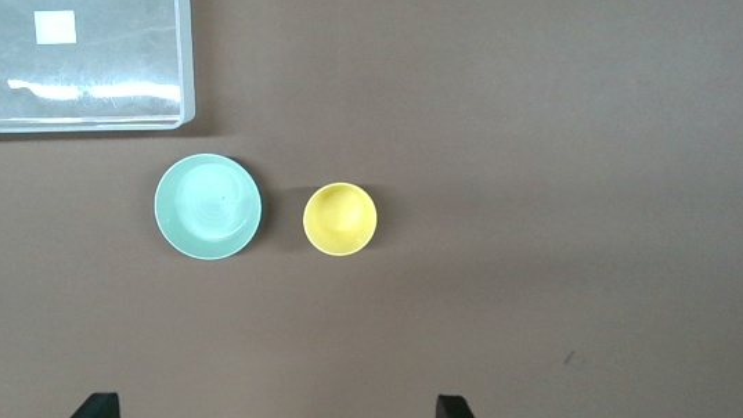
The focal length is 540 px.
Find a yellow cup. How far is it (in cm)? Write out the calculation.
Pixel: (339, 212)
Edge pixels: (303, 219), (377, 219)
Apparent span = 377 - 303 = 74 px
Physical span: about 8.3 cm
Distance from the camera = focal length * physical span / apparent span = 540 * 8.3 / 74 = 60.6 cm
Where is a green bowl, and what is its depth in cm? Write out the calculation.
Pixel: (206, 201)
Edge pixels: (155, 206), (260, 206)
Apparent span = 260 - 155 = 105 px
Physical span: about 12.0 cm
Distance from the camera = focal length * physical span / apparent span = 540 * 12.0 / 105 = 61.7 cm
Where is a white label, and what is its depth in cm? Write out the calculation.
Pixel: (56, 25)
Edge pixels: (35, 28), (75, 26)
Apparent span = sqrt((75 - 35)^2 + (28 - 26)^2) = 40 px
Physical span: about 4.6 cm
Distance from the camera = focal length * physical span / apparent span = 540 * 4.6 / 40 = 62.1 cm
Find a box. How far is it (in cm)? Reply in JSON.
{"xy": [28, 7], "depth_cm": 60.5}
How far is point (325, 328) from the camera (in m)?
0.665
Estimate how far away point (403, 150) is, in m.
0.631
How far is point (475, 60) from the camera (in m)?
0.615
